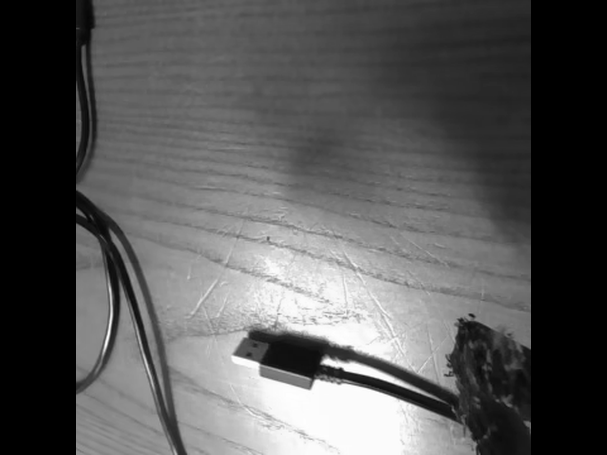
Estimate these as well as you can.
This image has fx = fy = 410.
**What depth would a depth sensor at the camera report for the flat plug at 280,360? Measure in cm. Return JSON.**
{"result_cm": 16.4}

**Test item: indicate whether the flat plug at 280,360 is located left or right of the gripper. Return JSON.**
{"result": "right"}

